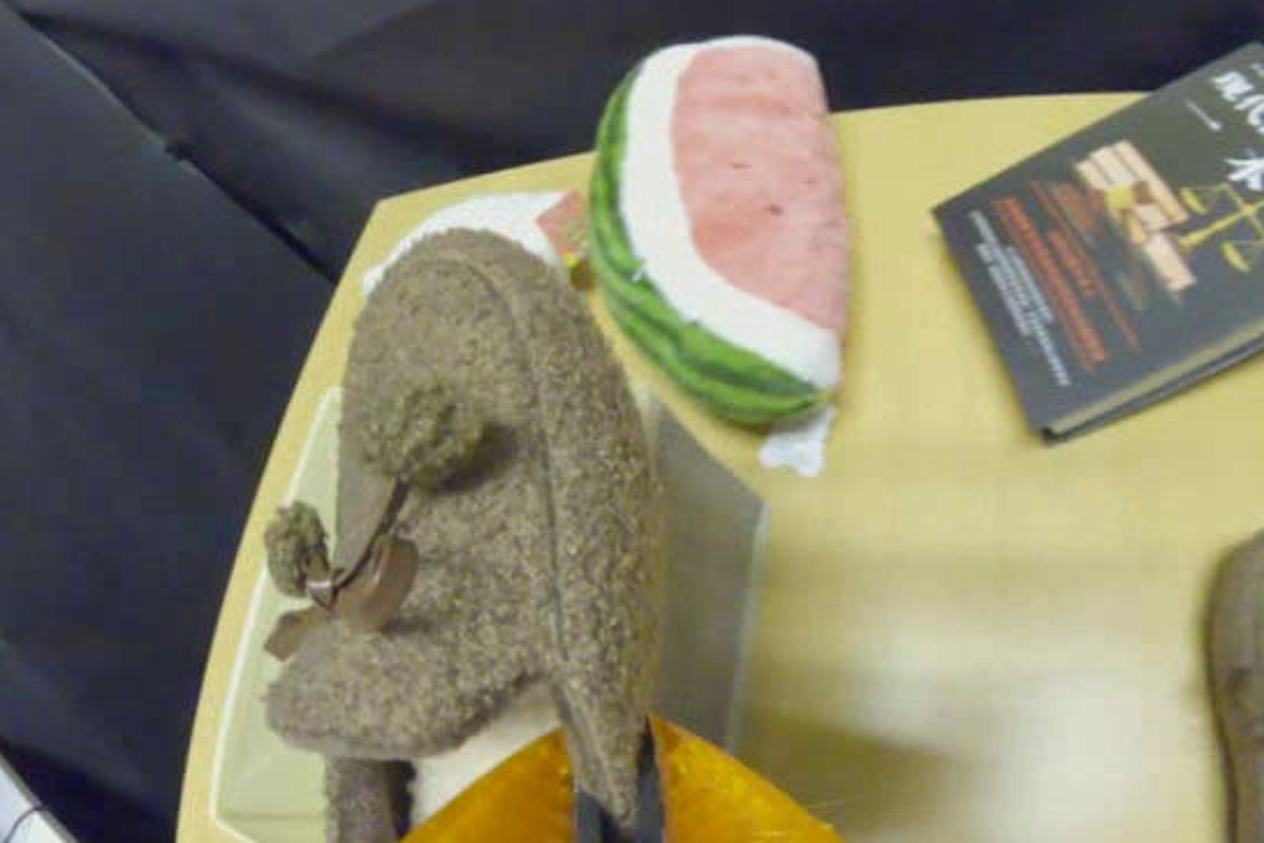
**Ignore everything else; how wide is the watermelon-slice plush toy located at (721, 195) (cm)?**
14.3

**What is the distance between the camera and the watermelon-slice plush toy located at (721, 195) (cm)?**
37.6

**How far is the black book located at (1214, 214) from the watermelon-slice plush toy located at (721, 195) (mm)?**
275

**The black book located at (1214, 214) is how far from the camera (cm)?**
29.9

